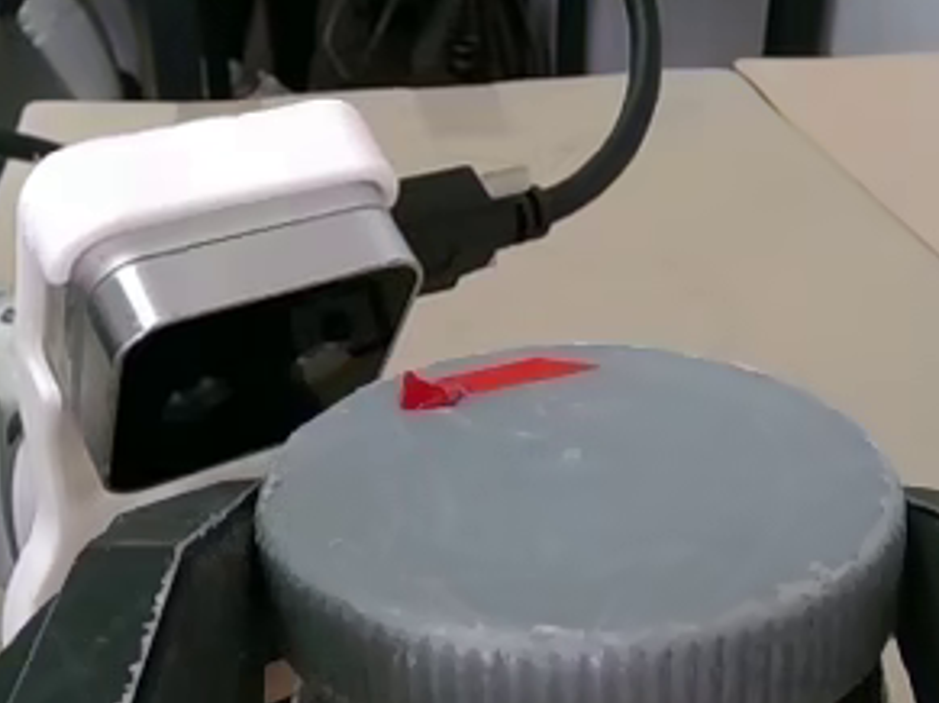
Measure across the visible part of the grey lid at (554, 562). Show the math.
Real size ≈ 4.4 cm
Edge pixels: (266, 562), (898, 562)
Size in pixels = 898 − 266 = 632 px
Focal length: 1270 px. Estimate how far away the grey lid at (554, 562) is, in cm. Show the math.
Distance from the camera = focal length × real size ÷ size in pixels = 1270 × 4.4 ÷ 632 = 8.8 cm
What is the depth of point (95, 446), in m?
0.157
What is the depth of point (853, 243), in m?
0.518
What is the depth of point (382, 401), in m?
0.117
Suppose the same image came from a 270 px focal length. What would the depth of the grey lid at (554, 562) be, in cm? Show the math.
Distance from the camera = focal length × real size ÷ size in pixels = 270 × 4.4 ÷ 632 = 1.9 cm
